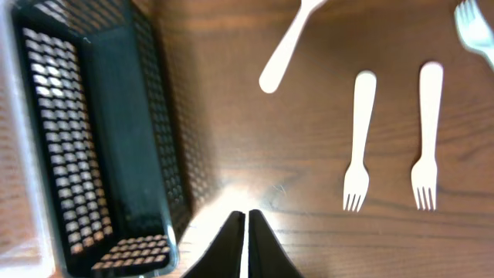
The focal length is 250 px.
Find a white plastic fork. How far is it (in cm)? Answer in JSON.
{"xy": [356, 188], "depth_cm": 29.1}
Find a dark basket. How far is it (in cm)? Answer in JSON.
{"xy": [96, 96], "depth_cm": 32.7}
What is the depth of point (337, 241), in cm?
29.8
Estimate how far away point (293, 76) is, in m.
0.295
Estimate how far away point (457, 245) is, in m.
0.279
